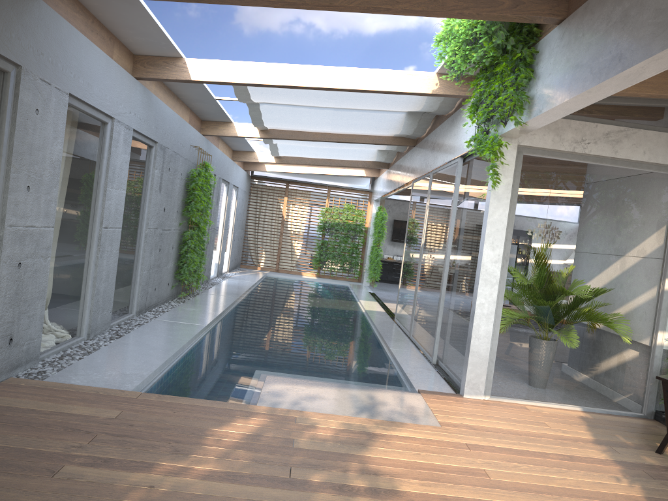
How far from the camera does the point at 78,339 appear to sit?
20.5 ft

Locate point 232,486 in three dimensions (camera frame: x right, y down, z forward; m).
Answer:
(-0.58, 1.36, 3.32)

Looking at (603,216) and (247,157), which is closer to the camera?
(603,216)

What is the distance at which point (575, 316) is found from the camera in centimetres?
605

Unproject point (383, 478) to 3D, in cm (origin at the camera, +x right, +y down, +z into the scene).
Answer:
(32, 146, 370)

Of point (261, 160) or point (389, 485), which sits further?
point (261, 160)

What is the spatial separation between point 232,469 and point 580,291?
13.6ft

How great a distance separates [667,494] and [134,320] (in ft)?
21.0

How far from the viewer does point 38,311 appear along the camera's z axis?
514 cm

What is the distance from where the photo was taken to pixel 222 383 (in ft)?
18.6

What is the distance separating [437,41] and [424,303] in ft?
12.6

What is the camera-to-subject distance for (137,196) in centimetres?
778

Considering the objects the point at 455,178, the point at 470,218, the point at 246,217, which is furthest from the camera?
the point at 246,217

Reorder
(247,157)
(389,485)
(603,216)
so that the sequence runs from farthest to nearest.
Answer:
(247,157), (603,216), (389,485)

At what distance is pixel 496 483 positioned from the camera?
12.6 feet

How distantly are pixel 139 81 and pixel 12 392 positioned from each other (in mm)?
4373

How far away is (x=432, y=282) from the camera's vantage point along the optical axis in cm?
825

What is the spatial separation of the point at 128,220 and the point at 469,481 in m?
5.47

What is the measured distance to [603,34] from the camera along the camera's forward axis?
3.83 meters

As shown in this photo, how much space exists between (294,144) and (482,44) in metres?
7.75

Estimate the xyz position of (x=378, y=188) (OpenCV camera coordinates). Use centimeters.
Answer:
(135, -186, 1743)

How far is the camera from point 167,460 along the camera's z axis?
356 cm

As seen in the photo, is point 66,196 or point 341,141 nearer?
point 66,196
